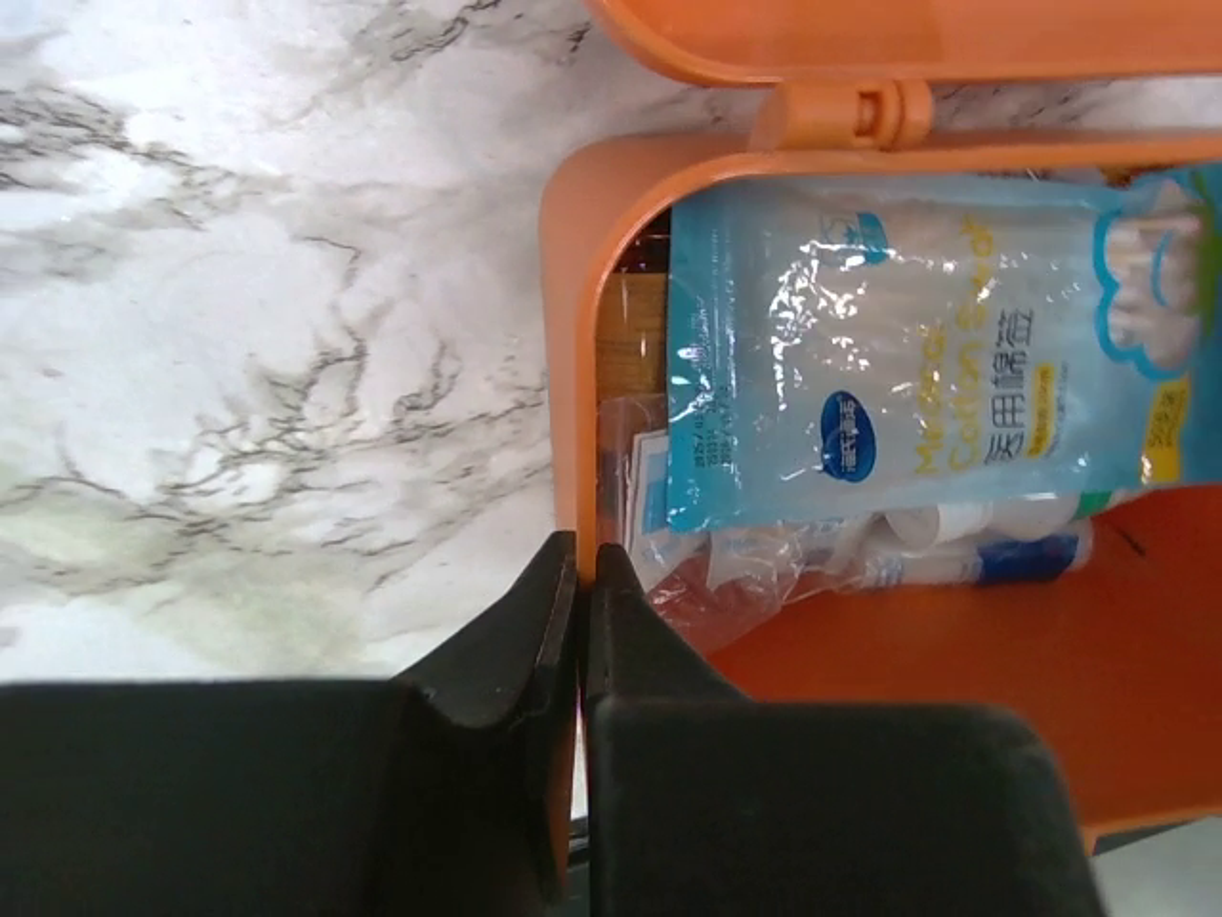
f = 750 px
<question>Determine the physical width of the blue label at pixel column 850, row 449.</question>
<answer>Just about 14 millimetres.</answer>
<question>Okay, and how long is the blue label at pixel column 850, row 449?</question>
<answer>Somewhere around 23 millimetres.</answer>
<question>what is distance of the light-blue packet to the camera</question>
<answer>About 187 millimetres.</answer>
<question>Find the real distance, not the image one, between the blue label at pixel column 850, row 449 and the light-blue packet at pixel column 944, row 339.</question>
<answer>I get 36 millimetres.</answer>
